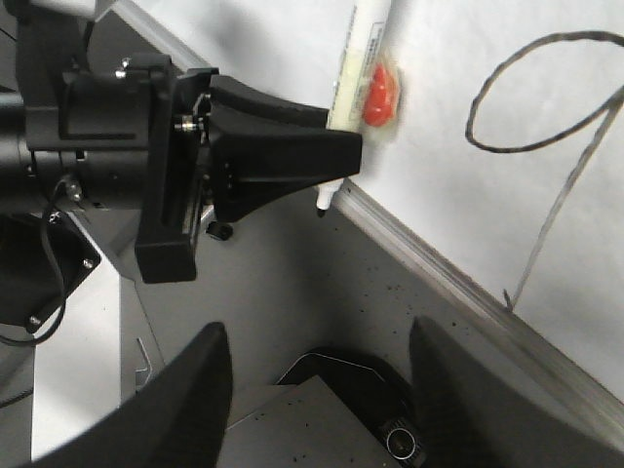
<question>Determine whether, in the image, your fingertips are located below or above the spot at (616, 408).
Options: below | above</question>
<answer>above</answer>
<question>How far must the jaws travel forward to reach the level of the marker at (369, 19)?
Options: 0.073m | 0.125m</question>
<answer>0.125m</answer>
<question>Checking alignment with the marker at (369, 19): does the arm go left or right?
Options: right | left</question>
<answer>right</answer>
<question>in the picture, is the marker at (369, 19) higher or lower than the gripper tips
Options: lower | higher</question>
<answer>higher</answer>
